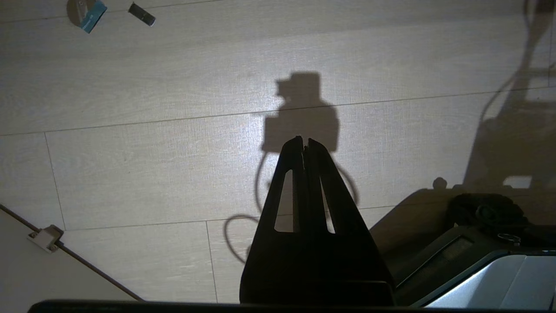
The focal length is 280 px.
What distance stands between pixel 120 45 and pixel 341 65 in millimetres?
403

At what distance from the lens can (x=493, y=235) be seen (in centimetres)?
36.9

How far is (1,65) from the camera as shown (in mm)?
521

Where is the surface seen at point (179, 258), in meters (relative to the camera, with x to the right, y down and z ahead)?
(-0.205, 0.201, 0.575)

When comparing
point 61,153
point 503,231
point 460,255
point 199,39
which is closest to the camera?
point 460,255

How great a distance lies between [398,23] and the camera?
0.496 metres

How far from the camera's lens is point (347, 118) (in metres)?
0.524

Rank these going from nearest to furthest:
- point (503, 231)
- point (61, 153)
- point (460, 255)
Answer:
point (460, 255)
point (503, 231)
point (61, 153)

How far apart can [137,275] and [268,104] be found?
44.5 cm

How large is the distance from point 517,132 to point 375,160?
267 millimetres

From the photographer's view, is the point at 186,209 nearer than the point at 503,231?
No

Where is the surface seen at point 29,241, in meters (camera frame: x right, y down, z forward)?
(-0.520, 0.170, 0.580)

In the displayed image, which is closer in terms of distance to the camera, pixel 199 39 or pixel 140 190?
pixel 199 39

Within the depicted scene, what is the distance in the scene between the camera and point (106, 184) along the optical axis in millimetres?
555

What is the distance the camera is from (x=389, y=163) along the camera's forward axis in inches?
21.11

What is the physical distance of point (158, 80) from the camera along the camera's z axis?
20.43 inches

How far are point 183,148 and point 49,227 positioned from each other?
0.335 m

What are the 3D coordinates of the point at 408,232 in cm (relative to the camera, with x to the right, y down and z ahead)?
(25.5, 14.4, 55.7)

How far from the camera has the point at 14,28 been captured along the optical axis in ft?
1.671

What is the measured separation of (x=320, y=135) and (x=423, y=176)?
21.3cm

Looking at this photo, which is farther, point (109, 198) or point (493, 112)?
point (109, 198)

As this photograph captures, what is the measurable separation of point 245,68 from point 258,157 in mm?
164

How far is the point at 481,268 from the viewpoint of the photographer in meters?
0.317
